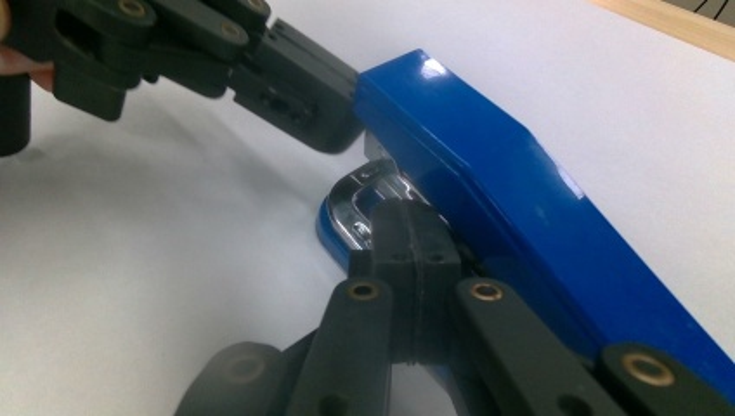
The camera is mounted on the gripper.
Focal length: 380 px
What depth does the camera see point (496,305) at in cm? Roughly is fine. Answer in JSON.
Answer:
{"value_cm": 6}
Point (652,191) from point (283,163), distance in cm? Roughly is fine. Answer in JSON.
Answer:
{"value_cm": 15}
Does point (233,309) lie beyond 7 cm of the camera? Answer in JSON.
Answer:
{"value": true}
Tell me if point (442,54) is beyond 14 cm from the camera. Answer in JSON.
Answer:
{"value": true}
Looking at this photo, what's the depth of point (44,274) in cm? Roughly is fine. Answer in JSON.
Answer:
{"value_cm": 12}
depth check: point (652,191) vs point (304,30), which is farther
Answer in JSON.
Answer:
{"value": "point (304,30)"}
